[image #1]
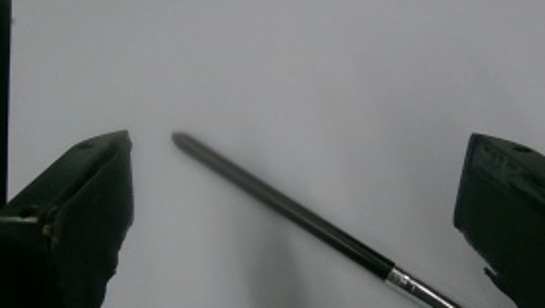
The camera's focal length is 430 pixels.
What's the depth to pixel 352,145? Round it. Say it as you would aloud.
eighteen centimetres
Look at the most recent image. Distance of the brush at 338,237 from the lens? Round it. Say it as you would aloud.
sixteen centimetres
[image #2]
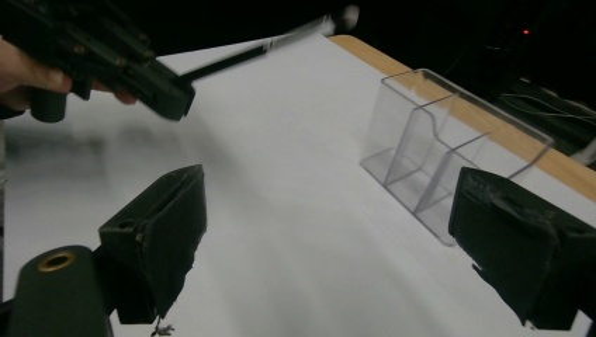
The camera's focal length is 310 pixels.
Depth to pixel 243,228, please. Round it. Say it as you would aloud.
twenty-seven centimetres
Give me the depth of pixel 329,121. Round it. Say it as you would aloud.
thirty-nine centimetres
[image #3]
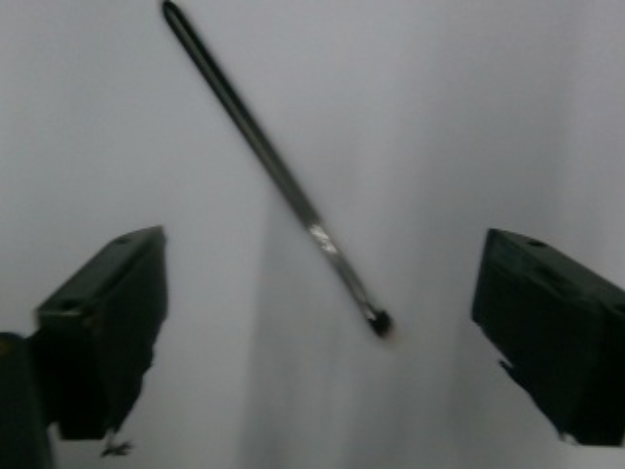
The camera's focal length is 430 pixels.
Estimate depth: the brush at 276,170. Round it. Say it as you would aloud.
sixteen centimetres
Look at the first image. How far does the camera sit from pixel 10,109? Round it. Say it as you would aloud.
twenty centimetres
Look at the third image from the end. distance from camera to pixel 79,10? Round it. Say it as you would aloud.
twenty-three centimetres
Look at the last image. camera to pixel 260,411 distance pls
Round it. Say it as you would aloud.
seventeen centimetres
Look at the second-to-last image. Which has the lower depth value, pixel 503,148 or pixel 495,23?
pixel 503,148
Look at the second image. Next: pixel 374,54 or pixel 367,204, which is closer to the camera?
pixel 367,204
